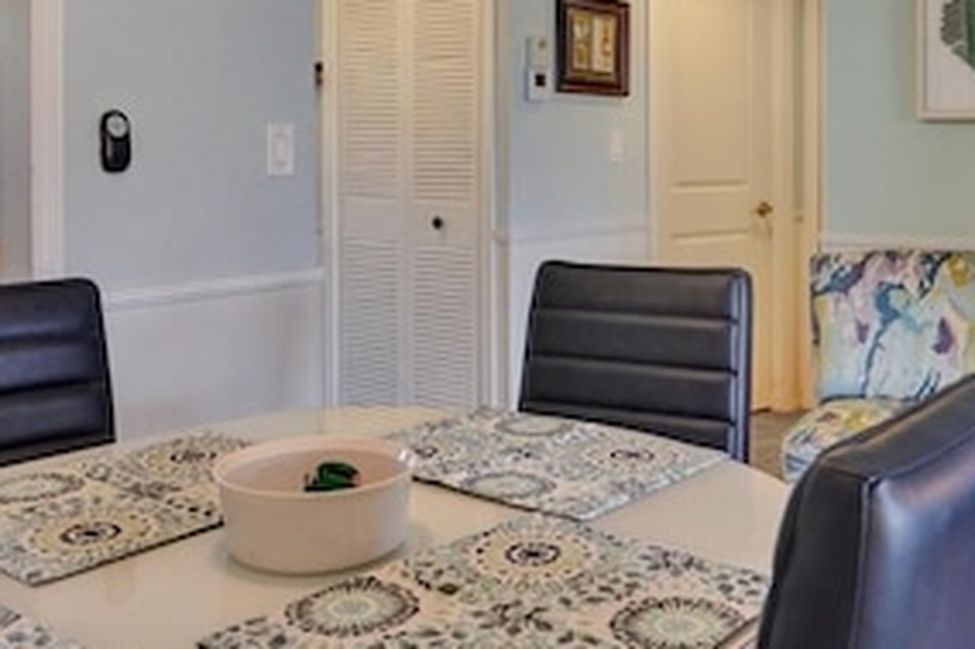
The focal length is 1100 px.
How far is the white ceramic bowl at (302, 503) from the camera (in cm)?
112.2
